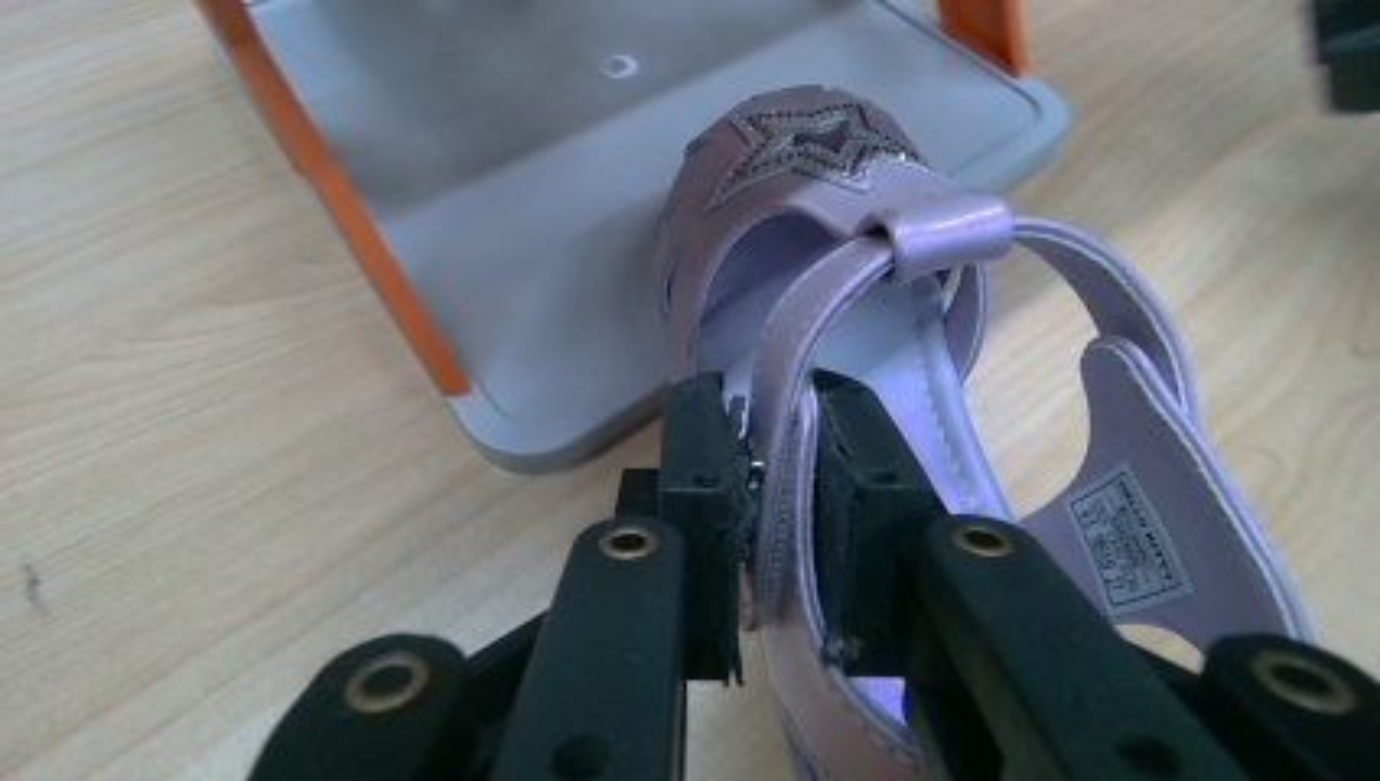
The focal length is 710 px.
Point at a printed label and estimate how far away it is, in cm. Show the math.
Location: (1124, 535)
Endpoints: (1100, 479), (1153, 605)
Size in pixels = √((1153 - 1100)² + (605 - 479)²) = 137 px
Actual size ≈ 2.2 cm
Distance = focal length × actual size / size in pixels = 710 × 2.2 / 137 = 11.4 cm
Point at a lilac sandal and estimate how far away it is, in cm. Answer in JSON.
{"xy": [831, 284], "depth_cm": 9.1}
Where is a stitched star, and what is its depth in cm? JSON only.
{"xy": [825, 141], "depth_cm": 12.8}
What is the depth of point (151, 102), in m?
0.269
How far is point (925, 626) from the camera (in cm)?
7.1
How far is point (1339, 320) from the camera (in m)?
0.222
